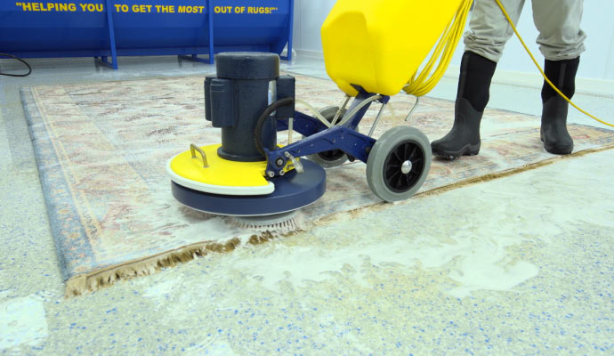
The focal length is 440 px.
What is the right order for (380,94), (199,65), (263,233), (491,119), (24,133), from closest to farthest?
(263,233), (380,94), (24,133), (491,119), (199,65)

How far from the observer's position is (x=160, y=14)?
4152 mm

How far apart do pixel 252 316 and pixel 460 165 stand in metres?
0.96

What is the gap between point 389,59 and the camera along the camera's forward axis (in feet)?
3.23

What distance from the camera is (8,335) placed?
2.07ft

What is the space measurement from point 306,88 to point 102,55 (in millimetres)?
2406

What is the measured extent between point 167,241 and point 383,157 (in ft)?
1.65

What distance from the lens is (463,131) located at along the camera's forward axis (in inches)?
57.1

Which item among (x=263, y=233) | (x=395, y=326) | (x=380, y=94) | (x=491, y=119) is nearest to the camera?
(x=395, y=326)

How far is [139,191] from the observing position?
1141 mm

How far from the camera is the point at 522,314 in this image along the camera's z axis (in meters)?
0.70

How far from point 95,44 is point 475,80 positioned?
3784 mm

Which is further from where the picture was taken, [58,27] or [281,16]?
[281,16]

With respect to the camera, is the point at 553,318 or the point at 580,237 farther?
the point at 580,237

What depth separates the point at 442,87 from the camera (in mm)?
3338

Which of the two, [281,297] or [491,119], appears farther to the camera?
[491,119]

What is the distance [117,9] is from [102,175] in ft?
10.7

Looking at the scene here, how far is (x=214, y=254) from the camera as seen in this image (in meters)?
0.86

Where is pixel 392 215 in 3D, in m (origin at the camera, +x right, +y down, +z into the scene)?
(0.20, 0.09, 1.05)

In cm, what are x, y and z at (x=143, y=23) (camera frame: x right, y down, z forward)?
(-151, -143, 412)

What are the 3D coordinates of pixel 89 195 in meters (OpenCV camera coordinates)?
(-0.54, 0.04, 1.11)

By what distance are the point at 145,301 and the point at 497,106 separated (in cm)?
231

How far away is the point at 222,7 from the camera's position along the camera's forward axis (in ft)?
14.4
